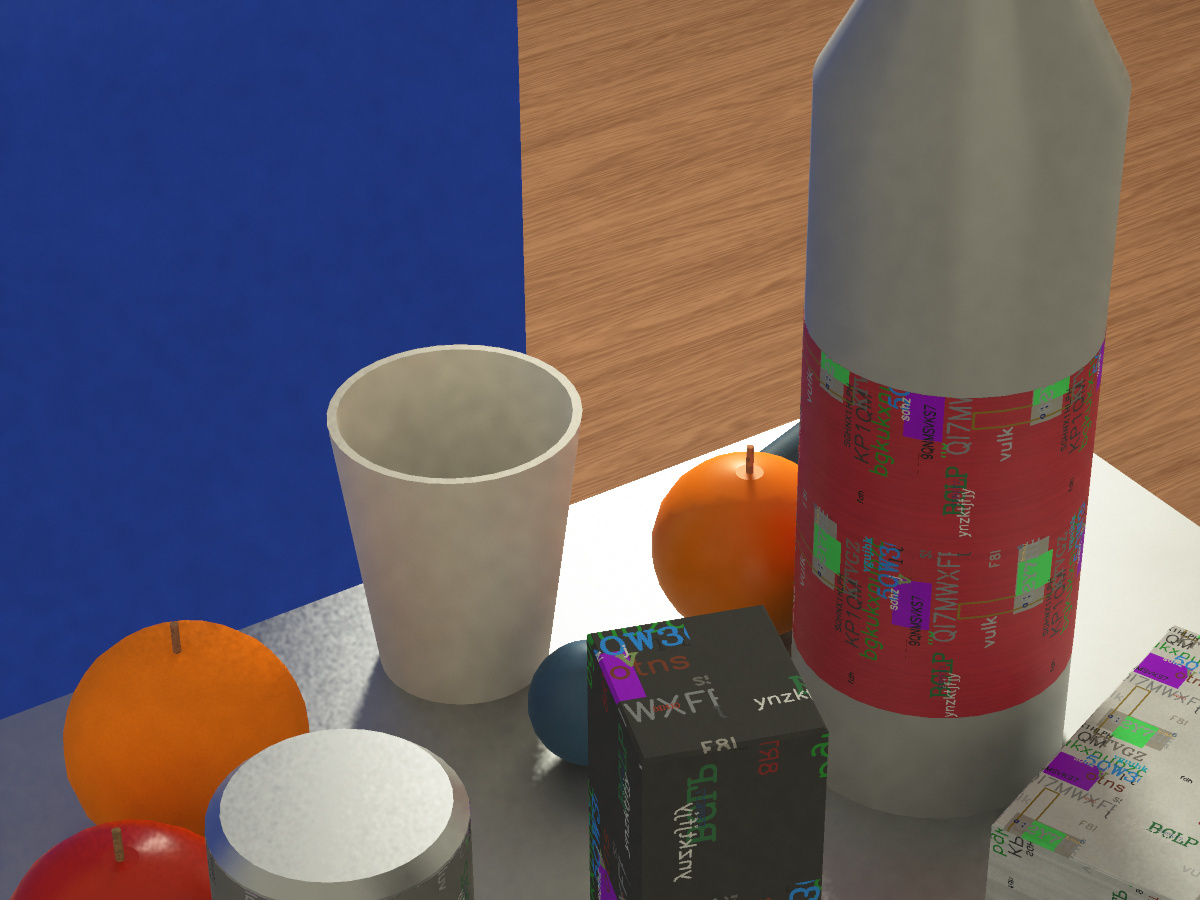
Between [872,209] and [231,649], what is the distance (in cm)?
23.5

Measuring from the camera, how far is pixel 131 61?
1.25 m

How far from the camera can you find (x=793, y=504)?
3.069 feet

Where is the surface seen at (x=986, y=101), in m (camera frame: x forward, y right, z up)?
(0.759, 0.102, 0.092)

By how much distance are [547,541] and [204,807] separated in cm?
14.4

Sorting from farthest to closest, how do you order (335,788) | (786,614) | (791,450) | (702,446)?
(702,446), (791,450), (786,614), (335,788)

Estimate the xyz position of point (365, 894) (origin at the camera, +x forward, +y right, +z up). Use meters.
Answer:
(0.689, -0.056, -0.107)

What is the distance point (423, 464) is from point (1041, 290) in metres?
0.25

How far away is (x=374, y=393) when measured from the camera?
0.93m

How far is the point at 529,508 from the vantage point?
89.3 centimetres

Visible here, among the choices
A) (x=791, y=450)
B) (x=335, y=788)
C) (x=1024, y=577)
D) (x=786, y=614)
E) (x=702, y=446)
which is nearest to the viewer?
(x=335, y=788)

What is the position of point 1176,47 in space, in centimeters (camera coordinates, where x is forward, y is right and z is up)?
(335.1, 67.4, 47.0)

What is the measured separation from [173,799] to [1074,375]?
0.29m

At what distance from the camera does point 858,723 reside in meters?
0.88

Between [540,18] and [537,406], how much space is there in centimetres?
254.4

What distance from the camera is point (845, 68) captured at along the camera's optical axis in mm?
780

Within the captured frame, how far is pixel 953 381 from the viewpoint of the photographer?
0.80m

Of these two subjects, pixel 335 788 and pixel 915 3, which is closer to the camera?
pixel 335 788

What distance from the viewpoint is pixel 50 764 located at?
91.4cm

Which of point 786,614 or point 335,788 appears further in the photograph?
point 786,614

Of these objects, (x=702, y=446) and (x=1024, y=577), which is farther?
(x=702, y=446)

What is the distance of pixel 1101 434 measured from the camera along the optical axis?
2674 mm

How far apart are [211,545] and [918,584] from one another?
0.63 metres
